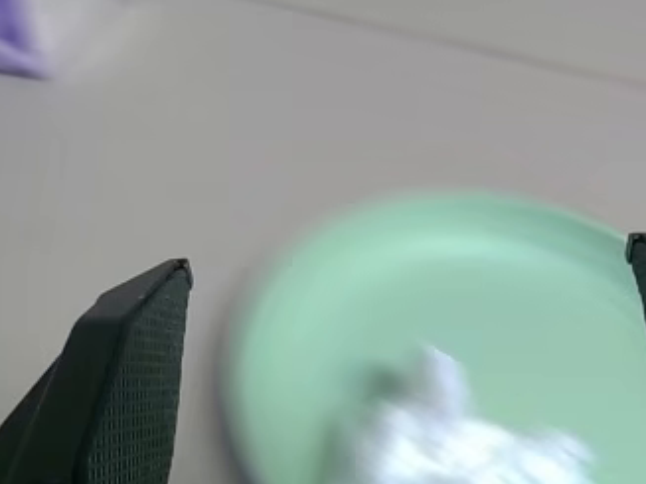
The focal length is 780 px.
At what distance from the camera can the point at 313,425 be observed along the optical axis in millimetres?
289

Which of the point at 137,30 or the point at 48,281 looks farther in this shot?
the point at 137,30

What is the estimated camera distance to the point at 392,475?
9.87 inches

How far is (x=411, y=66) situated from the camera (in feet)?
1.591

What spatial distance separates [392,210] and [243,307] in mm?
77

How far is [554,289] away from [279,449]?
0.465ft

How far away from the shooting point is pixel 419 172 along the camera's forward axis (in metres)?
0.409

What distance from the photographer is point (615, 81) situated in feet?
1.604

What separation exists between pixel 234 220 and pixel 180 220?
25mm

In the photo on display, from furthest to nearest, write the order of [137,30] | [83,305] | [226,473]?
[137,30] > [83,305] > [226,473]

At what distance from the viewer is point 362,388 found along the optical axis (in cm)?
30.6

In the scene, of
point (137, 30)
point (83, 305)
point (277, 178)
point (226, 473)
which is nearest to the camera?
point (226, 473)

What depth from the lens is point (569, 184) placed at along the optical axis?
0.411m

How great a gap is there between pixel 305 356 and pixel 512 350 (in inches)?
3.42

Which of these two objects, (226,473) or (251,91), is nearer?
(226,473)

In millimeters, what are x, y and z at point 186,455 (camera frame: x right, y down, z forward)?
(-50, 78, 286)

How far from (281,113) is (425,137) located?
8.2 centimetres

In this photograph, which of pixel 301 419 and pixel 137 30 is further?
pixel 137 30

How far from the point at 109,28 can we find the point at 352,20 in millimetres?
157

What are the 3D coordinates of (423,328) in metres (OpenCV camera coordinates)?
(0.042, 0.036, 0.326)

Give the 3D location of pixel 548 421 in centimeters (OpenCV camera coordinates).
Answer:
(8.7, 7.0, 29.9)

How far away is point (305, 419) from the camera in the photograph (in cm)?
29.0

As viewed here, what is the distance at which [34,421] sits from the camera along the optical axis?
0.291 feet
